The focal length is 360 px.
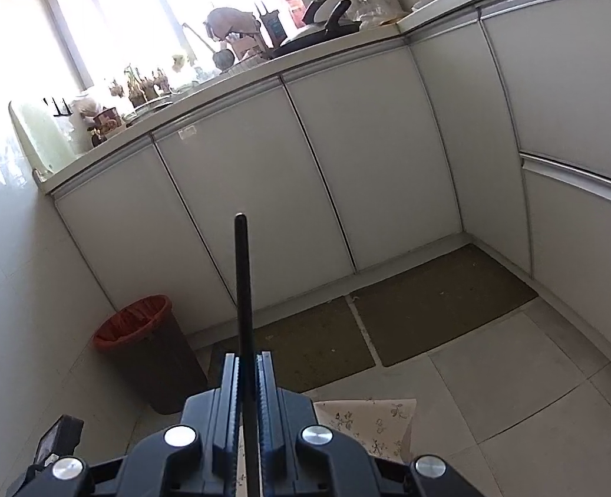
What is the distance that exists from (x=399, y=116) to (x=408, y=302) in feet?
1.829

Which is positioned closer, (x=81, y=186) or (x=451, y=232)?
(x=81, y=186)

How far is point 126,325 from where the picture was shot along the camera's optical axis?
1028 mm

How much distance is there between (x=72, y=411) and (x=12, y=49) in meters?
1.322

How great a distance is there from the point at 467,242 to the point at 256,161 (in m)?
0.772

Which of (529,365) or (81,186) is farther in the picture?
(81,186)

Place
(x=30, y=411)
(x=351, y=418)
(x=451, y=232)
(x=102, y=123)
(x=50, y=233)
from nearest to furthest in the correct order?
(x=351, y=418), (x=30, y=411), (x=50, y=233), (x=451, y=232), (x=102, y=123)

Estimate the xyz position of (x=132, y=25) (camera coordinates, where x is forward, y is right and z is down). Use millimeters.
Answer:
(1358, -767, -1095)

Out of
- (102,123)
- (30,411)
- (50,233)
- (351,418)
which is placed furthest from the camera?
(102,123)

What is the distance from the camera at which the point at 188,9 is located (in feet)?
4.489

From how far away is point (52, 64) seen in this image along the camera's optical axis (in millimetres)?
1183

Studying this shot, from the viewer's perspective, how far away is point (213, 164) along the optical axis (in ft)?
3.283

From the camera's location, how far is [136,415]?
978mm

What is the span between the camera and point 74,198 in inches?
38.09

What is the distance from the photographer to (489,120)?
29.78 inches

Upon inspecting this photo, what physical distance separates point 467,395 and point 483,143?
0.604m

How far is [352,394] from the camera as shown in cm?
83.4

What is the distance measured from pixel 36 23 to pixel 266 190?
4.674ft

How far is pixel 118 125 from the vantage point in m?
1.392

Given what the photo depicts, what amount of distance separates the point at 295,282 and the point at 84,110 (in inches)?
47.40

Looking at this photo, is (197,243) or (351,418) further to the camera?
(197,243)

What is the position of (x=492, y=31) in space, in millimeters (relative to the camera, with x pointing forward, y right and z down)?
(569, 395, -439)

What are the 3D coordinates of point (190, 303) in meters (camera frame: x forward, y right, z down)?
(1.149, -0.380, 0.180)
